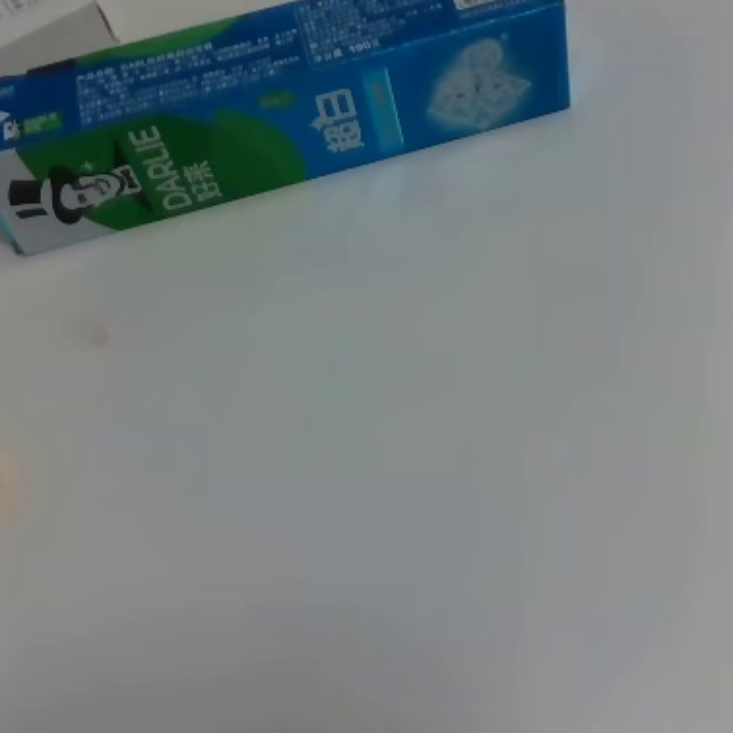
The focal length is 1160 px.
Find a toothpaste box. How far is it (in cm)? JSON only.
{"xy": [113, 140], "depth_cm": 42.5}
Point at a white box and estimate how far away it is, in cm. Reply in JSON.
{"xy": [8, 14], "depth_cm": 52.4}
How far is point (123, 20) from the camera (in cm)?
53.7
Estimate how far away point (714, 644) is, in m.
0.338
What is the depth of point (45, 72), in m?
0.439
